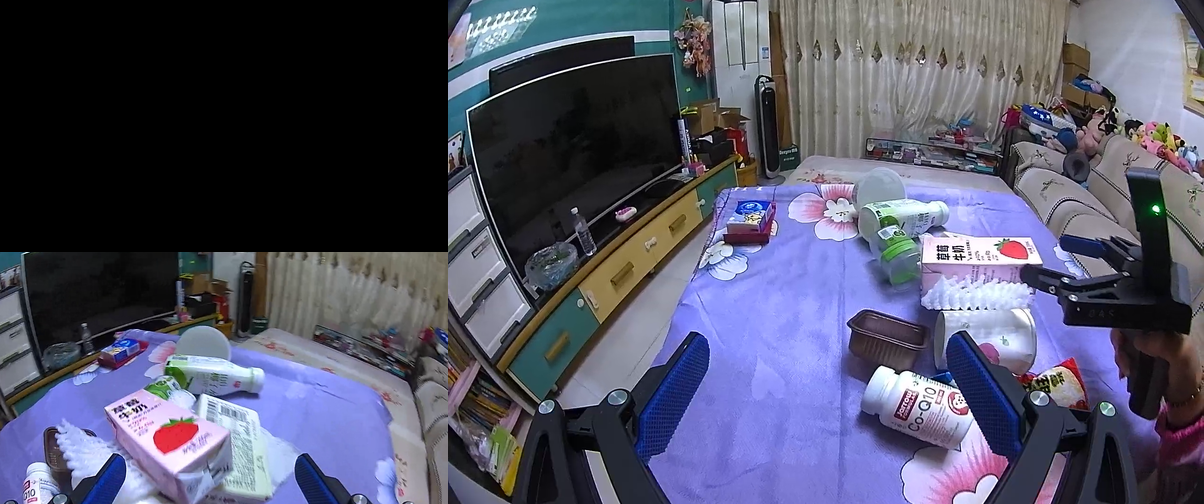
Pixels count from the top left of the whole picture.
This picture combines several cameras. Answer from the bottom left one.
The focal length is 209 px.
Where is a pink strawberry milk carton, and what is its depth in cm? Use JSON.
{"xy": [171, 441], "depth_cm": 12.8}
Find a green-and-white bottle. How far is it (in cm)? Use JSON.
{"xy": [211, 379], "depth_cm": 30.0}
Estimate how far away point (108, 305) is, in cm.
144.2
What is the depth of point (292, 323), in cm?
247.6
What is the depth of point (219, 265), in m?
2.12
